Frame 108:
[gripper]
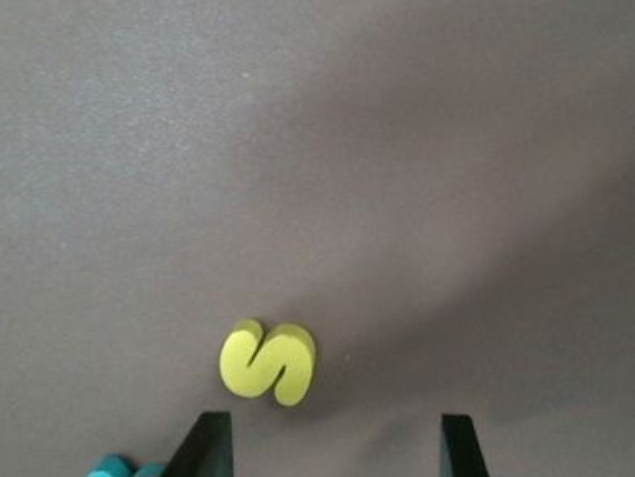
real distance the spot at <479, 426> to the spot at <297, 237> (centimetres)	7.4
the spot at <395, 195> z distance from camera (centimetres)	16.8
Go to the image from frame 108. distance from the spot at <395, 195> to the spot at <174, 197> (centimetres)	5.9
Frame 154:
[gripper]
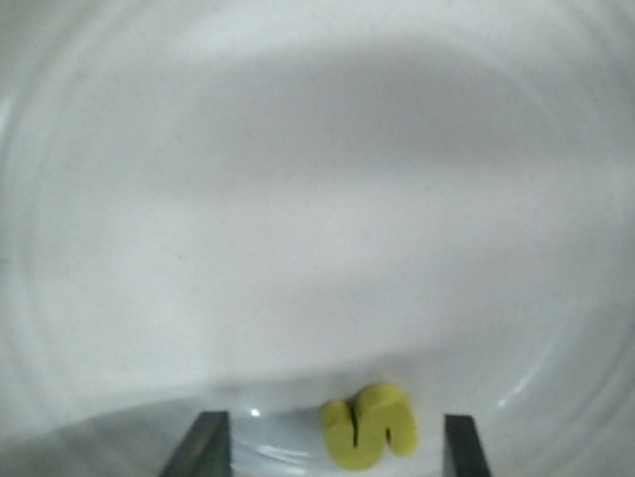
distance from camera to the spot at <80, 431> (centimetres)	16.3
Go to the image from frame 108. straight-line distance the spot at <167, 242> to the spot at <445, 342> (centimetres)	8.0
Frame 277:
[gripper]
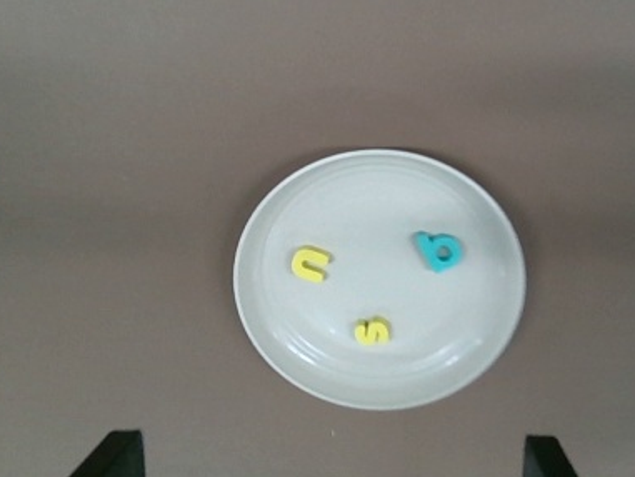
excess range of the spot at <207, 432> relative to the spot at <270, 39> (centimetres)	12.7
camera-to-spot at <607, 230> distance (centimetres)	43.4
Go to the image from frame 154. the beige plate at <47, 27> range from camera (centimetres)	12.9
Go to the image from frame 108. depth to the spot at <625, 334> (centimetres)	17.0
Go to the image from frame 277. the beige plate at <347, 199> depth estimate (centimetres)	44.2
